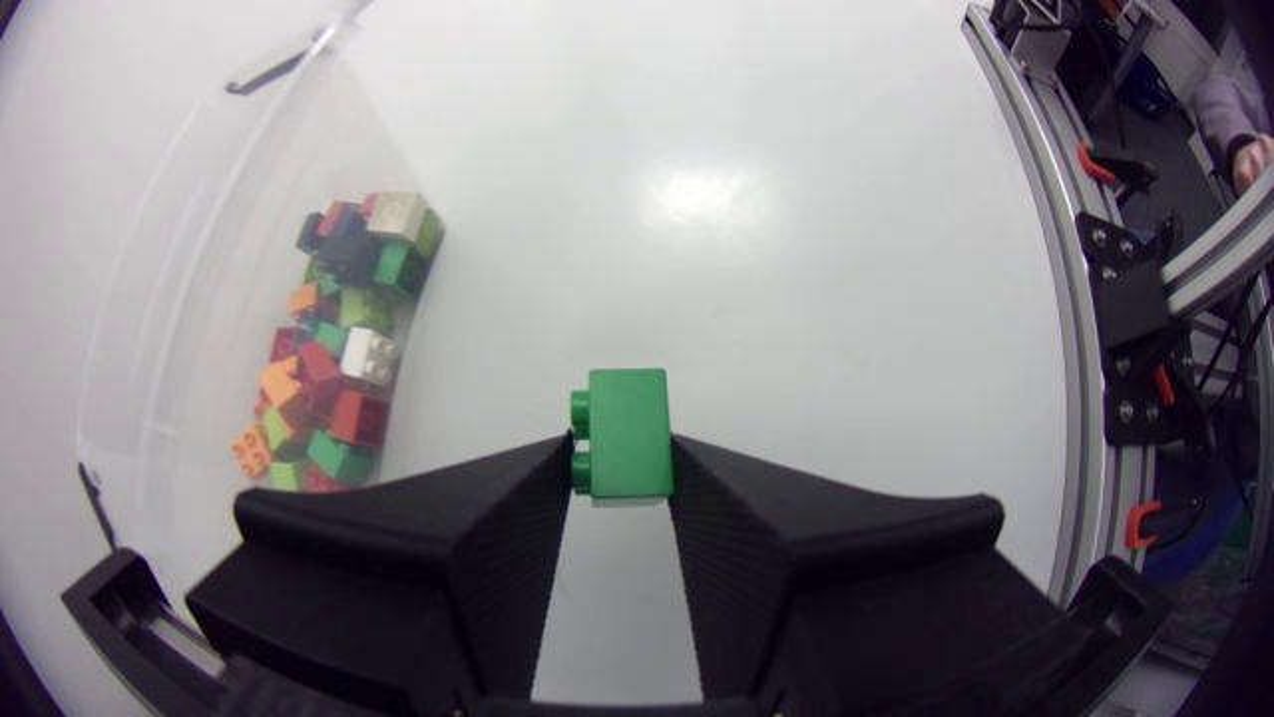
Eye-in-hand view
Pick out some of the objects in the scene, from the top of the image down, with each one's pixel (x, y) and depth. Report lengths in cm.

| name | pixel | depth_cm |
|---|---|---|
| white toy brick | [395, 214] | 25.0 |
| orange toy brick | [307, 301] | 18.7 |
| lime green toy brick | [359, 307] | 23.1 |
| red toy brick | [285, 341] | 17.4 |
| white toy brick | [369, 355] | 24.5 |
| orange toy brick | [319, 375] | 20.2 |
| orange toy brick | [279, 383] | 17.2 |
| lime green toy brick | [624, 417] | 10.3 |
| orange toy brick | [357, 419] | 23.7 |
| orange toy brick | [251, 455] | 15.3 |
| lime green toy brick | [345, 463] | 22.7 |
| lime green toy brick | [289, 477] | 18.0 |
| red toy brick | [315, 480] | 20.0 |

